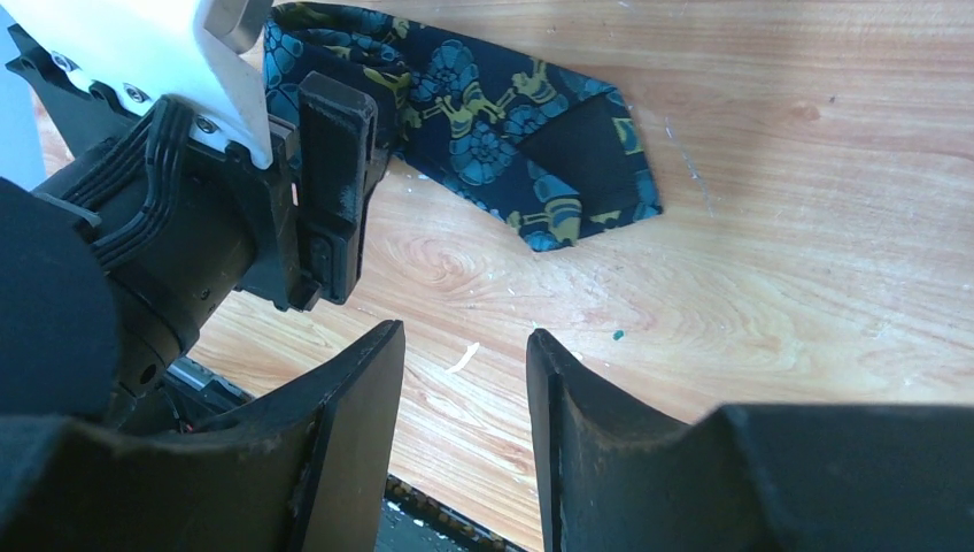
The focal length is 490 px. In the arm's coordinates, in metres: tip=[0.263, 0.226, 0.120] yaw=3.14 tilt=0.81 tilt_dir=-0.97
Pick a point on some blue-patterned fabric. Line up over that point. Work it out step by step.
Blue-patterned fabric: at (471, 98)
Going straight down, the gripper lands at: (584, 266)
Offset right in the image ≈ -0.050 m
Offset up in the image ≈ 0.078 m
Image right, in the arm's axes = (cos(yaw), sin(yaw)) = (cos(3.14), sin(3.14)) = (-1.000, 0.002)
Image up, in the arm's axes = (-sin(yaw), cos(yaw)) = (-0.002, -1.000)
Move = offset right × image right + offset up × image up = -0.050 × (-1.000, 0.002) + 0.078 × (-0.002, -1.000) = (0.050, -0.078) m
New position = tip + move = (0.263, 0.226) + (0.050, -0.078) = (0.313, 0.148) m
Length of the move = √(0.050² + (-0.078)²) = 0.093 m
Lined up to begin with (within 0.02 m)? 0.093 ≥ 0.02, so no
